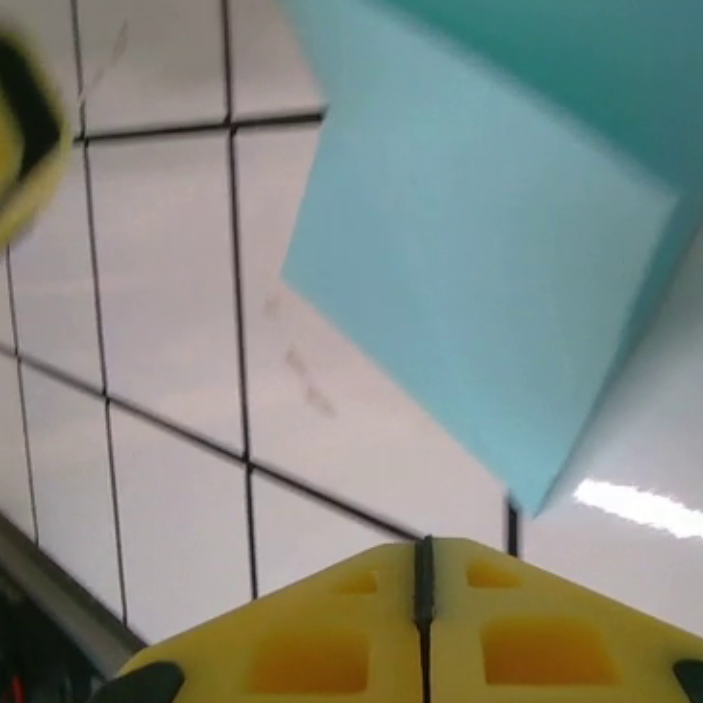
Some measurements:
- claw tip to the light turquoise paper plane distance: 9.8cm.
